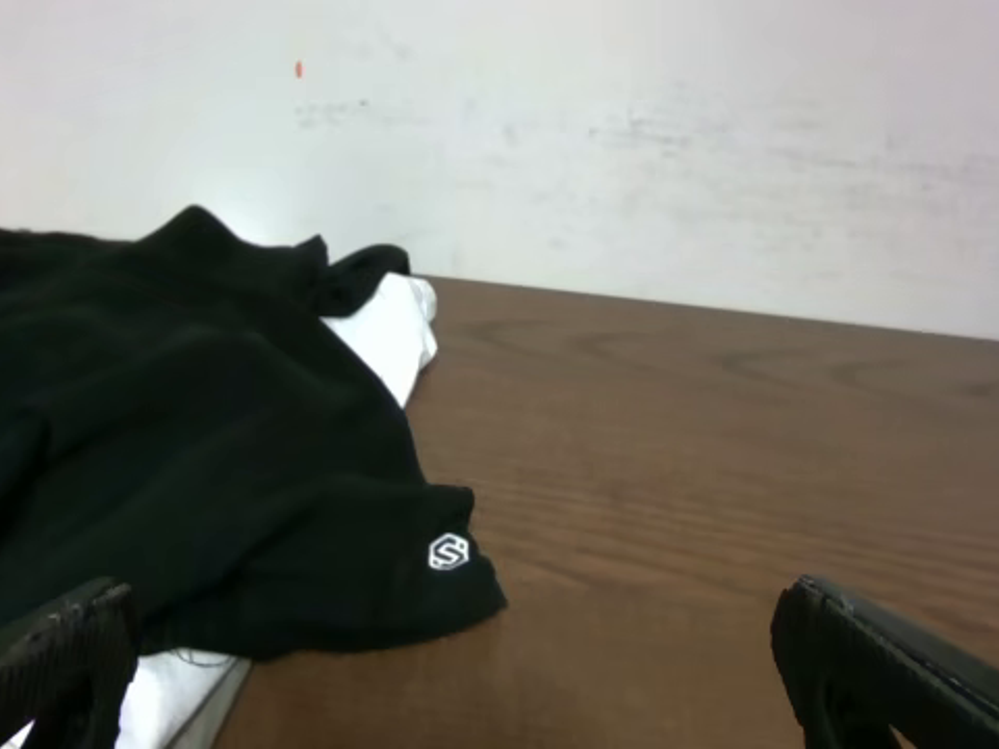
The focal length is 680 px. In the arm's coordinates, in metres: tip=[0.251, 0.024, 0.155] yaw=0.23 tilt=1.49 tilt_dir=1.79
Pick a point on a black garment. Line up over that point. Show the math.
Black garment: pixel (61, 456)
Spot straight below the gripper: below the picture
Offset right in the picture ≈ -0.158 m
Offset up in the picture ≈ 0.162 m
Picture right, in the arm's axes = (cos(yaw), sin(yaw)) = (cos(0.23), sin(0.23)) = (0.974, 0.228)
Picture up, in the arm's axes = (-sin(yaw), cos(yaw)) = (-0.228, 0.974)
Move = offset right × picture right + offset up × picture up = -0.158 × (0.974, 0.228) + 0.162 × (-0.228, 0.974) = (-0.191, 0.122) m
Goal = tip + move = (0.251, 0.024) + (-0.191, 0.122) = (0.060, 0.146) m
Length of the move = √((-0.191)² + 0.122²) = 0.227 m
Lined up before the move (within 0.02 m)? 0.227 ≥ 0.02, so no
